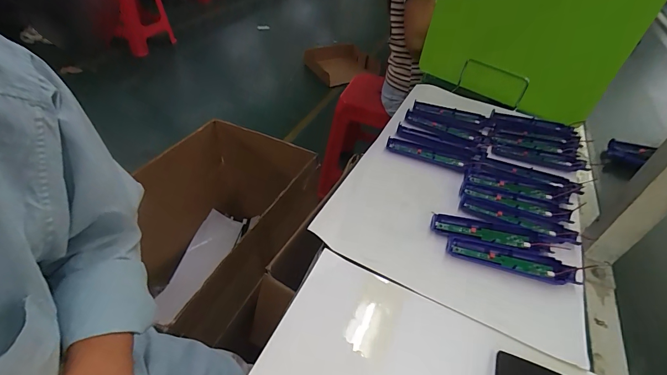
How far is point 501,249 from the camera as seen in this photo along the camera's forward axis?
1.620 ft

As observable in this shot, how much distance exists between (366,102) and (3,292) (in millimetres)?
1255

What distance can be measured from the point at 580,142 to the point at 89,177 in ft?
2.771

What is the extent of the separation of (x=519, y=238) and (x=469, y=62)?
19.90 inches

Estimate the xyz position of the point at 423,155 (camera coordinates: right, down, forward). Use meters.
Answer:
(0.169, -0.061, 0.647)

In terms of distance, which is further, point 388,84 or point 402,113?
point 388,84

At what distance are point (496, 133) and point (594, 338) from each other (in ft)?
1.369

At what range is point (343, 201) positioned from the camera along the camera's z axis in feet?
1.776

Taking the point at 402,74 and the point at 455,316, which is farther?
the point at 402,74

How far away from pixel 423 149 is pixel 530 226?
22.7 centimetres

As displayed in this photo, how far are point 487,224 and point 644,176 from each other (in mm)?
194

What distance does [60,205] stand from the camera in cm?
28.2

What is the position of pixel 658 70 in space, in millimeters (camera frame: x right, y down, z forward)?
(1331, -478, 1411)

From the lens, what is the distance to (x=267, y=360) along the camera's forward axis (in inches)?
17.08

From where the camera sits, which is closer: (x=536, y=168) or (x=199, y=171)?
(x=536, y=168)

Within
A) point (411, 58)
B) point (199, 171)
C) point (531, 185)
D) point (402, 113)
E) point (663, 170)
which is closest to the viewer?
point (663, 170)

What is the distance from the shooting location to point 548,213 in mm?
557

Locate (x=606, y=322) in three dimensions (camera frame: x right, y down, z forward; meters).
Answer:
(0.353, 0.174, 0.445)

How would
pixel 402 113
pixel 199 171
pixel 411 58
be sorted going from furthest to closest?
1. pixel 199 171
2. pixel 411 58
3. pixel 402 113

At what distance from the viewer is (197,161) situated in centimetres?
127.8

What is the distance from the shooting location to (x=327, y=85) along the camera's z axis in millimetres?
2703

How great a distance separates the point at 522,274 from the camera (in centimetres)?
47.0

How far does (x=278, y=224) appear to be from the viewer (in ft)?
2.778
